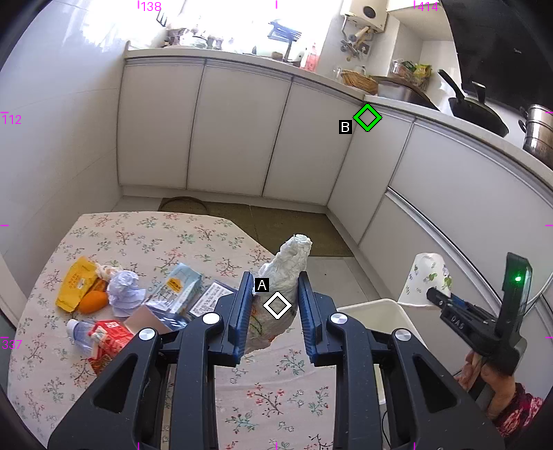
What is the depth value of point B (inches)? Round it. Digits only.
35
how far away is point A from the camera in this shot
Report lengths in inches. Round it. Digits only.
4
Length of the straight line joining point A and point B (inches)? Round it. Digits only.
42
